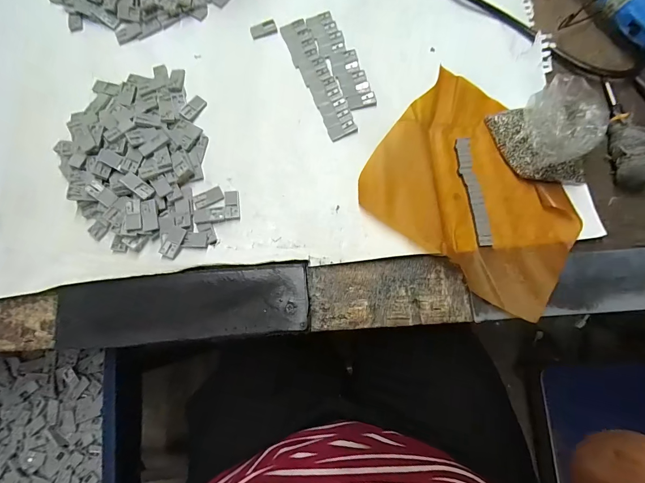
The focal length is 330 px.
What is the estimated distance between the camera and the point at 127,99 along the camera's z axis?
33.6 centimetres

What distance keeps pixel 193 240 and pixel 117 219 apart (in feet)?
0.233

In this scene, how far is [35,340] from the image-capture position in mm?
296

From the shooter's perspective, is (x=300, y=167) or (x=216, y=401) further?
(x=216, y=401)

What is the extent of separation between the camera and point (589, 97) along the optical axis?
0.987 ft

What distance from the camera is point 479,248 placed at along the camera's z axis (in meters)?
0.296

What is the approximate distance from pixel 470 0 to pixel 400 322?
0.361m

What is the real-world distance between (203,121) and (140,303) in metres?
0.186

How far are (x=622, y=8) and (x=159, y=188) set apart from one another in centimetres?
48.5

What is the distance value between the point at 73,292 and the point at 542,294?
0.398m

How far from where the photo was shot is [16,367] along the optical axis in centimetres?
45.3

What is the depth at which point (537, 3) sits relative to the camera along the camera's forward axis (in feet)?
1.213

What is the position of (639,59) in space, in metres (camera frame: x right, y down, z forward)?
(0.330, -0.189, 0.346)

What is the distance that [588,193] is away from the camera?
1.017 ft

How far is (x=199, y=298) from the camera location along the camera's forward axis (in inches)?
11.14

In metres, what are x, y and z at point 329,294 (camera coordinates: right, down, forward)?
(0.007, 0.048, 0.294)

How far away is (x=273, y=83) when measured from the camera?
0.347 meters

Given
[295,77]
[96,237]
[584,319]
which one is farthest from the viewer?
[584,319]

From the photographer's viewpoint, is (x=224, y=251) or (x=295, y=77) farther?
(x=295, y=77)

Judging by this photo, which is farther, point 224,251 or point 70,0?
point 70,0

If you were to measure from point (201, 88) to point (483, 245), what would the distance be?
12.56 inches

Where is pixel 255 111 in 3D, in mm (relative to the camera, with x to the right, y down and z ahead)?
(-69, -133, 340)

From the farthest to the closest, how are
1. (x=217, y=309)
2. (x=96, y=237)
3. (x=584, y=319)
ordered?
(x=584, y=319) → (x=96, y=237) → (x=217, y=309)
